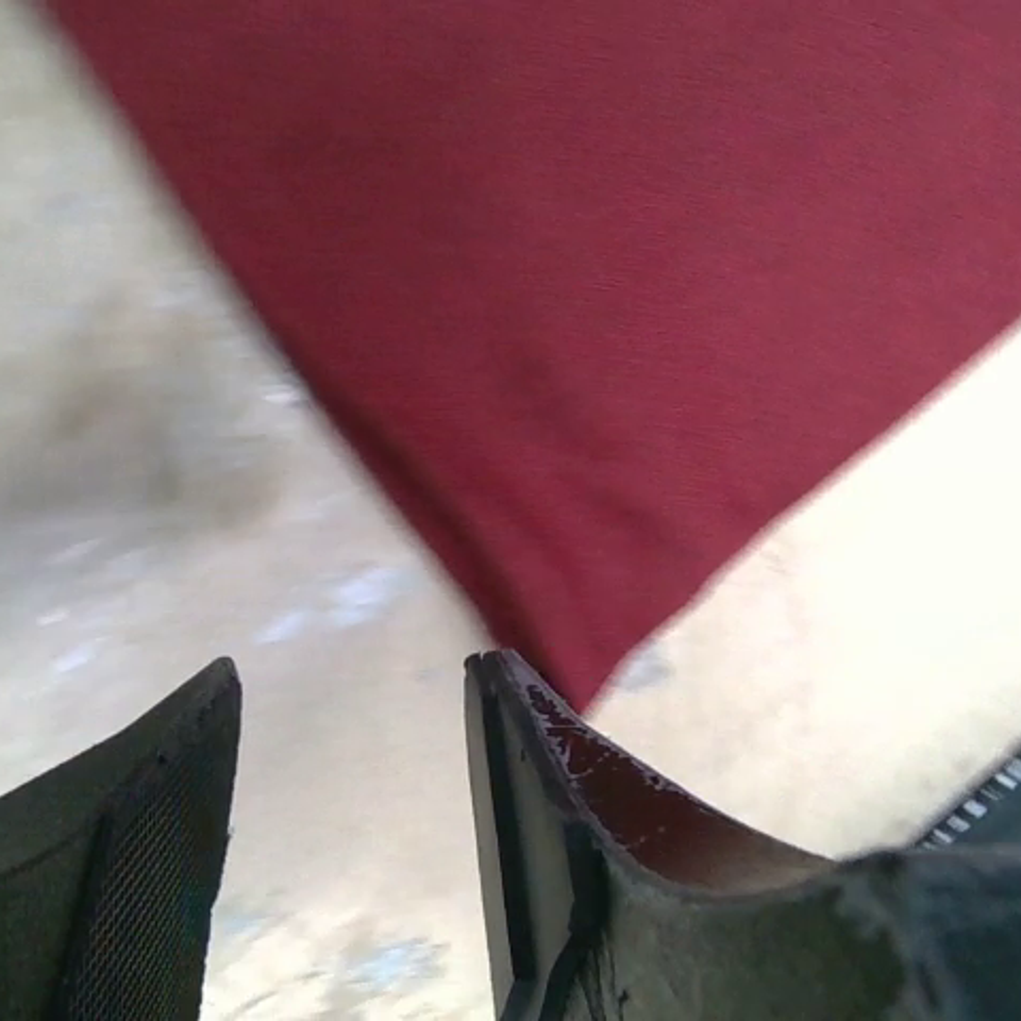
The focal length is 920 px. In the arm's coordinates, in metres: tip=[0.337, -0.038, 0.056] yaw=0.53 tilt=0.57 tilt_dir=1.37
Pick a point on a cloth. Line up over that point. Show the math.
Cloth: at (630, 235)
Where the gripper would land: (288, 557)
Offset right in the image ≈ 0.075 m
Offset up in the image ≈ 0.060 m
Image right, in the arm's axes = (cos(yaw), sin(yaw)) = (cos(0.53), sin(0.53)) = (0.863, 0.506)
Image up, in the arm's axes = (-sin(yaw), cos(yaw)) = (-0.506, 0.863)
Move = offset right × image right + offset up × image up = 0.075 × (0.863, 0.506) + 0.060 × (-0.506, 0.863) = (0.034, 0.090) m
New position = tip + move = (0.337, -0.038) + (0.034, 0.090) = (0.371, 0.052) m
Length of the move = √(0.034² + 0.090²) = 0.096 m
Already lined up (within 0.02 m)? 0.096 ≥ 0.02, so no
